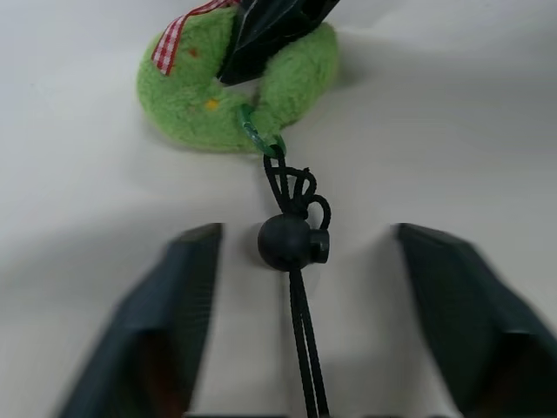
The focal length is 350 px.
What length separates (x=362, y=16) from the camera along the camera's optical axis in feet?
0.457

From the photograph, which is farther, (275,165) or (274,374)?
(275,165)

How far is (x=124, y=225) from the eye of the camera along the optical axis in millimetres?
105

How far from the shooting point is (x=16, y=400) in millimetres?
82

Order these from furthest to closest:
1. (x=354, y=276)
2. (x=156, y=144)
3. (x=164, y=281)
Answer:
1. (x=156, y=144)
2. (x=354, y=276)
3. (x=164, y=281)

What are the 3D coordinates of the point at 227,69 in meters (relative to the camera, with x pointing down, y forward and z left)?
(-0.050, 0.122, 0.018)

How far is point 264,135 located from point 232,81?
0.108 ft

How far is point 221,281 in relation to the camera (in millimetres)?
95

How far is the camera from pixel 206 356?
0.278 ft

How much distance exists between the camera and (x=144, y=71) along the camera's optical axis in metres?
0.109

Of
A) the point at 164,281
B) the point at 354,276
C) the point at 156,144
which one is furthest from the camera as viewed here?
the point at 156,144

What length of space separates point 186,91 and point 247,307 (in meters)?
0.071

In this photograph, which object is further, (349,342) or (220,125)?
(220,125)

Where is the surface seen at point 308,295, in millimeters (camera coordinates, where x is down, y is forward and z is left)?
(23, 92, -8)

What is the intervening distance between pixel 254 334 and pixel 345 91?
8.8cm

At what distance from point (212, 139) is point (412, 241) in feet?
0.224

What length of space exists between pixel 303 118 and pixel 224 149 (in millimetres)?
30

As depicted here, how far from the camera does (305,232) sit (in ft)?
0.318

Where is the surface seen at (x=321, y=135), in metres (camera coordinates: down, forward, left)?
(-0.025, 0.116, -0.014)

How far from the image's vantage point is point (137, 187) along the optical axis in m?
0.111

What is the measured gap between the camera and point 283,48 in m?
0.119

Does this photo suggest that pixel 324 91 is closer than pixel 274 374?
No
